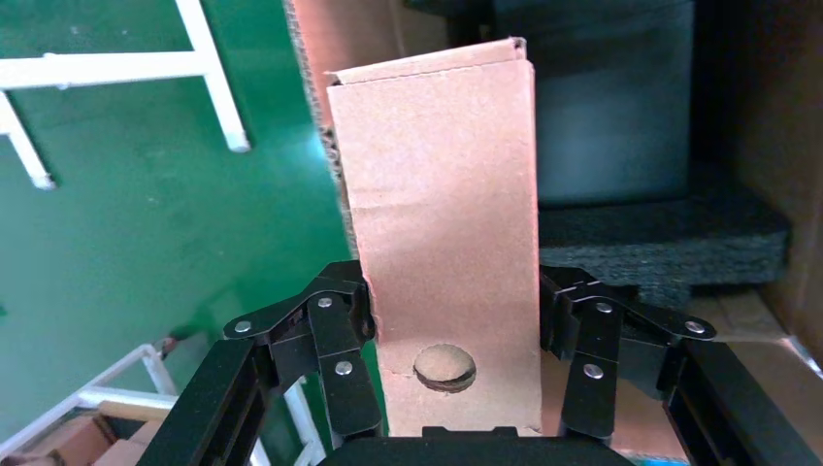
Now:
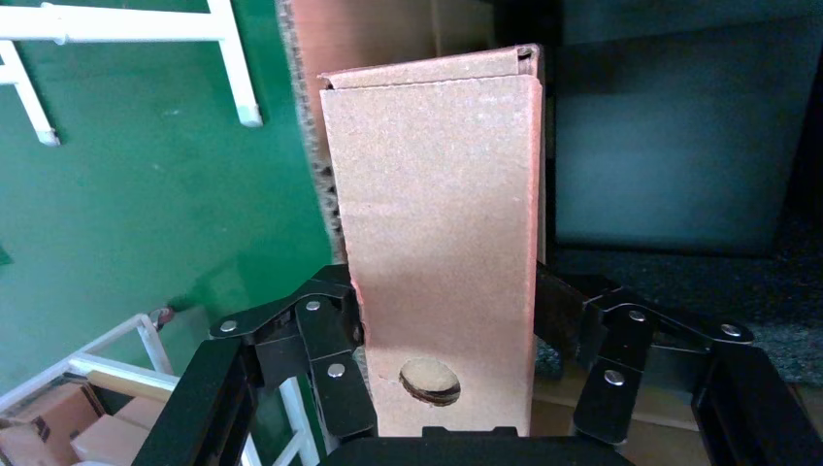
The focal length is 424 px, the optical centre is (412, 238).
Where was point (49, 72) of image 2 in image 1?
[41, 120]
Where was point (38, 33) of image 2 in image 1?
[41, 81]
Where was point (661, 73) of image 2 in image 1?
[578, 58]
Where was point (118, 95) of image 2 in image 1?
[110, 134]
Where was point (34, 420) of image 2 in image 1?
[49, 454]
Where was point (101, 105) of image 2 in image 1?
[93, 145]
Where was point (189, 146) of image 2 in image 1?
[181, 176]
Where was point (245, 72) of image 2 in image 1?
[230, 101]
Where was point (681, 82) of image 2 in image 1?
[595, 64]
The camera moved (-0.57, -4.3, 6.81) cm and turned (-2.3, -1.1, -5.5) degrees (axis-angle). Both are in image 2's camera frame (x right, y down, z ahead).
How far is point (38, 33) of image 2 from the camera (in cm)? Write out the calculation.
Match in image 1: (41, 81)
Lens distortion: small
Corrected for the turn = (41, 81) rotated by (2.3, 1.1, 5.5) degrees = (66, 29)
Disparity in x = 66 - 38 = 28 px
Pixels from centre = 66 - 412 = -346 px
Depth = (focal length * move right - pixels from centre * move ahead) / disparity = (424 * (-0.57) - (-346) * 6.81) / 28 = (-241.68 - (-2356.26)) / 28 = 2114.58 / 28 = 75.5 cm
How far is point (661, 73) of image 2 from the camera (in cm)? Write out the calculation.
Match in image 1: (578, 58)
Lens distortion: small
Corrected for the turn = (578, 58) rotated by (2.3, 1.1, 5.5) degrees = (608, 54)
Disparity in x = 608 - 661 = -53 px
Pixels from centre = 608 - 412 = 196 px
Depth = (focal length * move right - pixels from centre * move ahead) / disparity = (424 * (-0.57) - 196 * 6.81) / (-53) = (-241.68 - 1334.76) / (-53) = -1576.44 / (-53) = 29.7 cm
